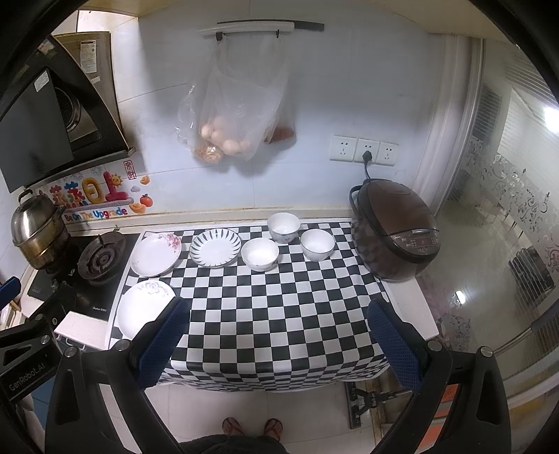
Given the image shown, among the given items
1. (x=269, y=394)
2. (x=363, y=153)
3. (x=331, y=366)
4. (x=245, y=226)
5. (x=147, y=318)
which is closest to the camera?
(x=331, y=366)

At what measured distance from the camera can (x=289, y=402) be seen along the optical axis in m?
0.951

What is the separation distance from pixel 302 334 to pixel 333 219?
0.509 m

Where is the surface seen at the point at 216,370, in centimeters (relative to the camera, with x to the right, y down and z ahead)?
(-15.4, 33.4, 44.6)

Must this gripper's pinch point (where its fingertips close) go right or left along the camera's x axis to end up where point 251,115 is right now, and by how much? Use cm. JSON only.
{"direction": "left", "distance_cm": 7.3}

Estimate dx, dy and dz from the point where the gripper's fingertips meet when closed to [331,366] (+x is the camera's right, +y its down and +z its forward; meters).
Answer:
(0.130, 0.287, 0.328)

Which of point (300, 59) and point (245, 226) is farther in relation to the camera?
point (245, 226)

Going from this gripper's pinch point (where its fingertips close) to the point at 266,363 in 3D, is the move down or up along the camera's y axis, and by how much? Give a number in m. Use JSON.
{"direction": "down", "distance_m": 0.275}

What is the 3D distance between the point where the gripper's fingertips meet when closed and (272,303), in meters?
0.487

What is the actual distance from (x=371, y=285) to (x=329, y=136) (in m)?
0.505

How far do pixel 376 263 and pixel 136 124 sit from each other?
2.963 feet

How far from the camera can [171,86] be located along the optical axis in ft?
1.550

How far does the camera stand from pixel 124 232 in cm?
79.1

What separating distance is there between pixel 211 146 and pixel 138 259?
488 millimetres

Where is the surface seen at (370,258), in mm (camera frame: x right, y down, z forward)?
(283, 67, 616)

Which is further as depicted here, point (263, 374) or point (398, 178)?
point (398, 178)

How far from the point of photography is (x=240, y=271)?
0.673 metres

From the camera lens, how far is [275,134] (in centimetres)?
59.2

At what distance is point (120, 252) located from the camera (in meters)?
0.647

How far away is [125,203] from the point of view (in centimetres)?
75.2

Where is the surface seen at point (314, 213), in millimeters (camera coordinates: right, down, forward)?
(148, -95, 863)

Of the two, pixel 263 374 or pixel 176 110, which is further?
pixel 176 110

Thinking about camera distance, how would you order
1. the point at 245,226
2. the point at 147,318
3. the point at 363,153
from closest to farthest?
the point at 147,318, the point at 363,153, the point at 245,226

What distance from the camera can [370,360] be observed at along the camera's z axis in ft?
1.557

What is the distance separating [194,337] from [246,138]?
0.568 m

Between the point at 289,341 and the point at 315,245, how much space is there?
0.329m

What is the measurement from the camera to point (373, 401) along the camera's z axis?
797 mm
